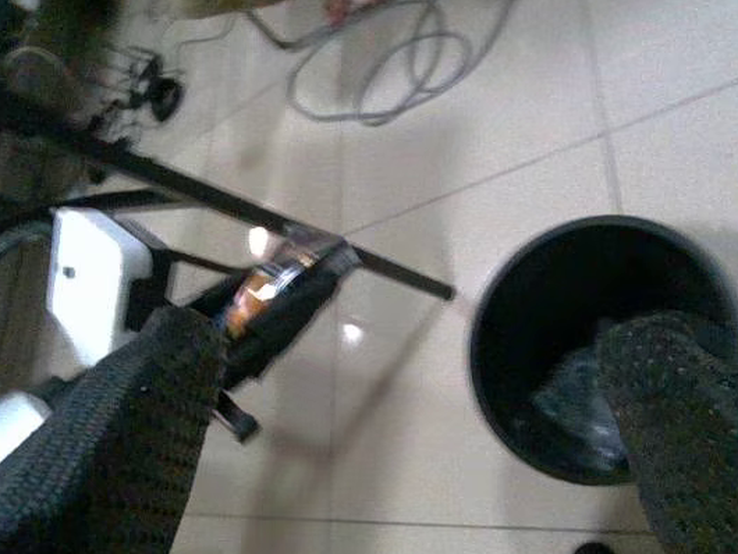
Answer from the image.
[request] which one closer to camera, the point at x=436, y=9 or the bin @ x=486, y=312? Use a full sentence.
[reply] Depth-wise, of the point at x=436, y=9 and the bin @ x=486, y=312, the nearer is the bin @ x=486, y=312.
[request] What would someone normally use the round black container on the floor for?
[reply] It is normally used for throwing away rubbish.
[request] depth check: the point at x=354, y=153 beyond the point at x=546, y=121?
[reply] Yes
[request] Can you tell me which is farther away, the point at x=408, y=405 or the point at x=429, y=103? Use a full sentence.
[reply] Looking at the point at x=408, y=405 and the point at x=429, y=103, the one further back is the point at x=429, y=103.
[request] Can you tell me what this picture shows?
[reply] A blurry view looking down at a shiny tiled floor, with two dark textured gripper fingers, a shiny wrapper by the left one, a round black bin on the right, and dark bars and loose cables around.
